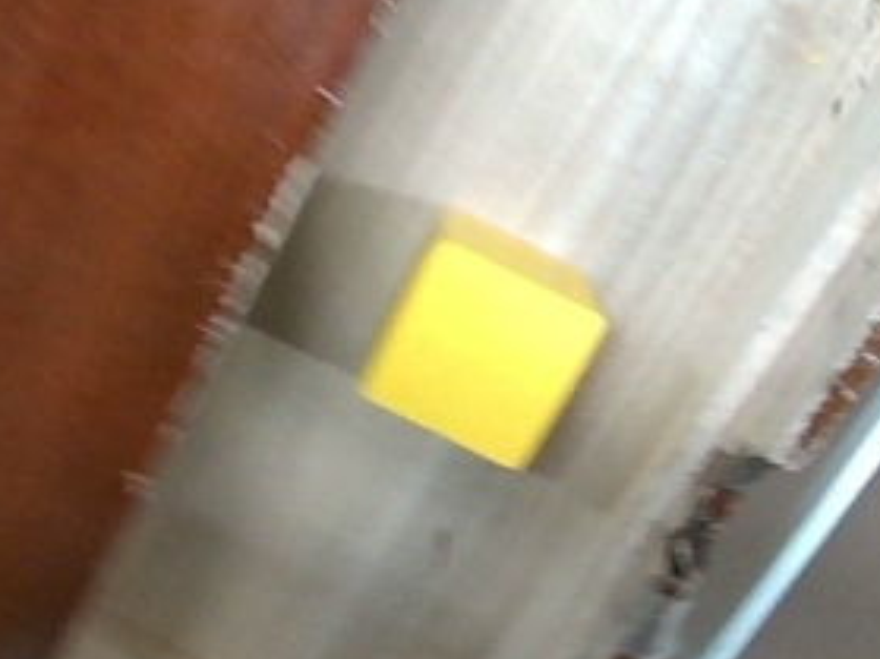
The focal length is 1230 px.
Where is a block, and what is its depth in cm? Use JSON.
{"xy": [493, 332], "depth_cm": 32.0}
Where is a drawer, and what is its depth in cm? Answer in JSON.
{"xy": [723, 45], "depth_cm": 34.1}
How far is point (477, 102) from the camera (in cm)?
35.3
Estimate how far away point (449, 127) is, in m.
0.356
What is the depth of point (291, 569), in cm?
39.8
